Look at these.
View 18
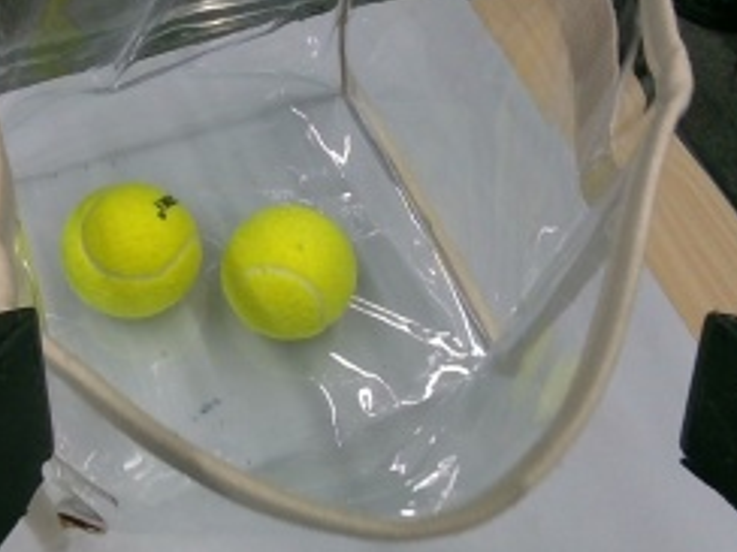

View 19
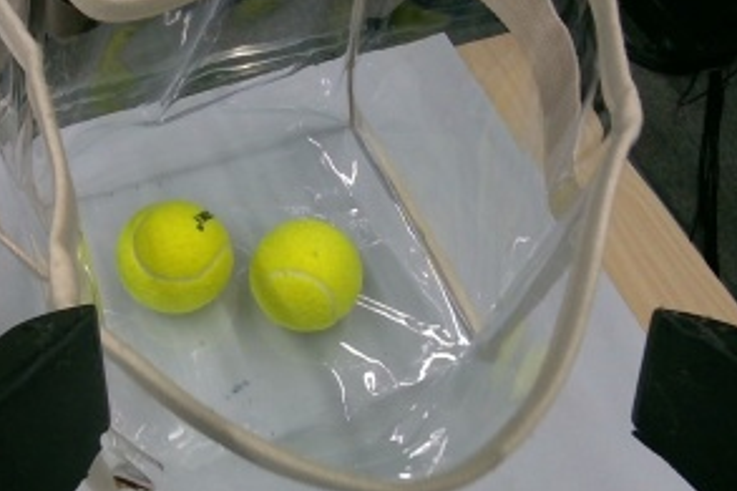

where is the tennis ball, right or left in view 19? left
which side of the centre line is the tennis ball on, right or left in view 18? left
